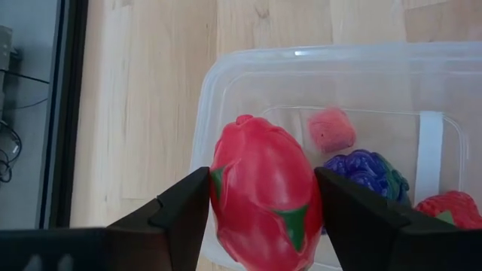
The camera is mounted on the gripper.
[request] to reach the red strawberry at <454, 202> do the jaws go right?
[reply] Yes.
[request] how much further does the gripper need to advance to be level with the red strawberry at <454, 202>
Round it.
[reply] 1 cm.
